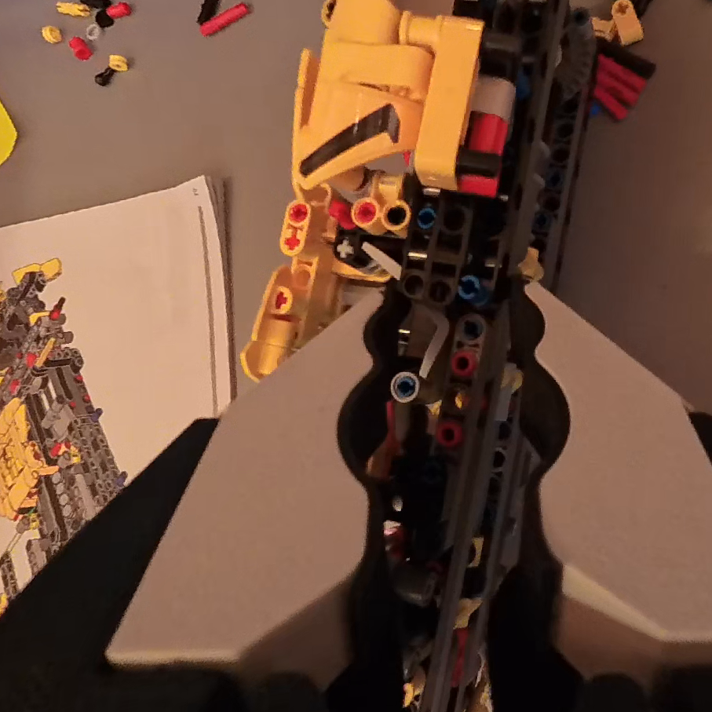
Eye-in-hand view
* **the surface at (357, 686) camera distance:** 16.5 centimeters.
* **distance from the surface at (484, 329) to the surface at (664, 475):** 6.5 centimeters.
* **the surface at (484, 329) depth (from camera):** 13.8 centimeters.
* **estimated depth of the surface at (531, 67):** 13.9 centimeters.
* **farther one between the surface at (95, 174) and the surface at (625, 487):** The surface at (95, 174).
